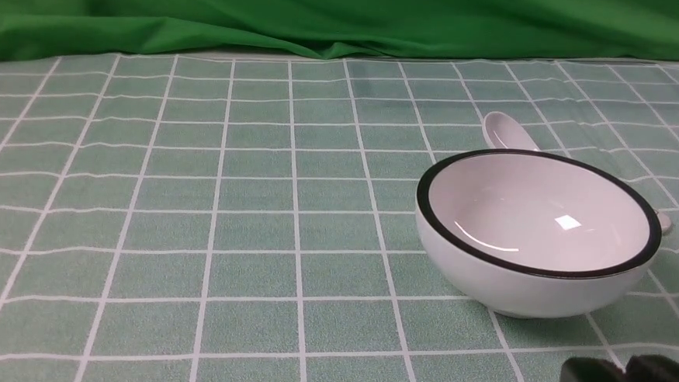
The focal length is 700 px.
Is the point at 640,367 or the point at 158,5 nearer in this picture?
the point at 640,367

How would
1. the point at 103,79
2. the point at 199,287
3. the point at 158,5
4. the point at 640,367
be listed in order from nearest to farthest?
the point at 640,367 < the point at 199,287 < the point at 103,79 < the point at 158,5

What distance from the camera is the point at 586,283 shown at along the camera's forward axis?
0.287 m

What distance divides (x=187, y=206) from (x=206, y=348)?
119mm

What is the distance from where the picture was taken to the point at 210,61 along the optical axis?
23.40 inches

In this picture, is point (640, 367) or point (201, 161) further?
point (201, 161)

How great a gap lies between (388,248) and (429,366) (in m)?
0.090

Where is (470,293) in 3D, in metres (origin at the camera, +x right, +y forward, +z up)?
(0.059, 0.315, -0.046)

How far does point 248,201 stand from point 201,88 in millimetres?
166

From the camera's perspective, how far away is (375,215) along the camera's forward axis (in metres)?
0.414

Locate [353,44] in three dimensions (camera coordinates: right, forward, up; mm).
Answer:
(12, 621, 128)

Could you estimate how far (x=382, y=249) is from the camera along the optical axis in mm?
384

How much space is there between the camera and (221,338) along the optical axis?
319 millimetres

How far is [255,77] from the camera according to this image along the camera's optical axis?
0.574m

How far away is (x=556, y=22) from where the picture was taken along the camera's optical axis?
628 mm

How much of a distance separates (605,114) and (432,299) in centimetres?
27.9

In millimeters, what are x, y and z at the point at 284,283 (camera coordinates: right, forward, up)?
(-28, 355, -47)

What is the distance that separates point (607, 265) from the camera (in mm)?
319

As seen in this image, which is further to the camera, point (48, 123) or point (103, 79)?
point (103, 79)

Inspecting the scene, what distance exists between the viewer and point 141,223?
1.286 ft

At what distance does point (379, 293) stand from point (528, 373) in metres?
0.082

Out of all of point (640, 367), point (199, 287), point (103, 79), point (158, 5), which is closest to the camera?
point (640, 367)

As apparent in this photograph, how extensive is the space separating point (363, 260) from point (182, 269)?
9.5 cm
